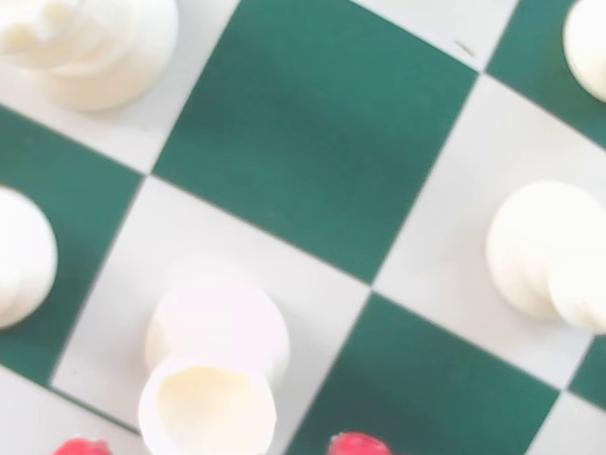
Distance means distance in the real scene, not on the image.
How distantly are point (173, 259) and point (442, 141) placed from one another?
45 millimetres

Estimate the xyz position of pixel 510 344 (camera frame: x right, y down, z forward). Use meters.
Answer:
(0.034, 0.019, 0.130)

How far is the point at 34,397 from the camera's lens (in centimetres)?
12.6

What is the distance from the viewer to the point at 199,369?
0.10 m

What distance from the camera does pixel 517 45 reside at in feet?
0.40

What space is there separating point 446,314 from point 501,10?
49mm

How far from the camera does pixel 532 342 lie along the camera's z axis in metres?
0.13

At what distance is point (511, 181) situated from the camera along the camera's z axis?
0.13 m

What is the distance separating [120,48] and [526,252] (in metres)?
0.06

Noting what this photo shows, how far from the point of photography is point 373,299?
0.13 meters

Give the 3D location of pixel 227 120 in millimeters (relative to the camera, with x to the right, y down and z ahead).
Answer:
(-11, -16, 122)

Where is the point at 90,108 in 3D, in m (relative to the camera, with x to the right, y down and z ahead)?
(-0.031, -0.018, 0.118)

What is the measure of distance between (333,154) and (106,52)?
41mm

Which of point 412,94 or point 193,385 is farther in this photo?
point 412,94

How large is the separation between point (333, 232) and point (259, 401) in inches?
1.44

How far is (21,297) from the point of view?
0.374ft

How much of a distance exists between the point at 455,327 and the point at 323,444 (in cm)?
2.8

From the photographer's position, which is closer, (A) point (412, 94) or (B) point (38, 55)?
(B) point (38, 55)

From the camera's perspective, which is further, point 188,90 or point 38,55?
point 188,90

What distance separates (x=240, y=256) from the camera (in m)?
0.12

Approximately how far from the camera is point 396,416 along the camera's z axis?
0.13m
